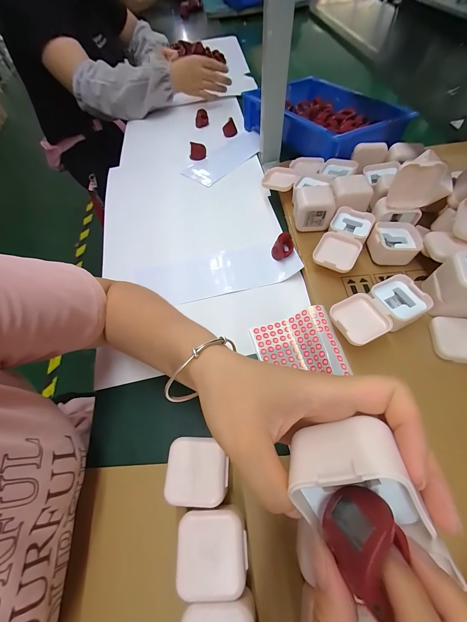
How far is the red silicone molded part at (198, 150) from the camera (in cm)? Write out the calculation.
Opposite edges: (197, 142), (197, 161)
Actual size ≈ 4.1 cm
Size in the image = 161 − 142 = 19 px
Focal length ≈ 260 px
Distance from the camera = focal length × actual size ÷ size in the image = 260 × 4.1 ÷ 19 = 56.1 cm
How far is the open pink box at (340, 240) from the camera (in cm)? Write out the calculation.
Opposite edges: (357, 210), (328, 268)
Actual size ≈ 9.5 cm
Size in the image = √((357 − 328)² + (268 − 210)²) = 65 px
Distance from the camera = focal length × actual size ÷ size in the image = 260 × 9.5 ÷ 65 = 38.0 cm
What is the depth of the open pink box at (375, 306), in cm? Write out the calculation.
Opposite edges: (339, 330), (421, 290)
Actual size ≈ 11.1 cm
Size in the image = √((421 − 339)² + (330 − 290)²) = 91 px
Distance from the camera = focal length × actual size ÷ size in the image = 260 × 11.1 ÷ 91 = 31.7 cm
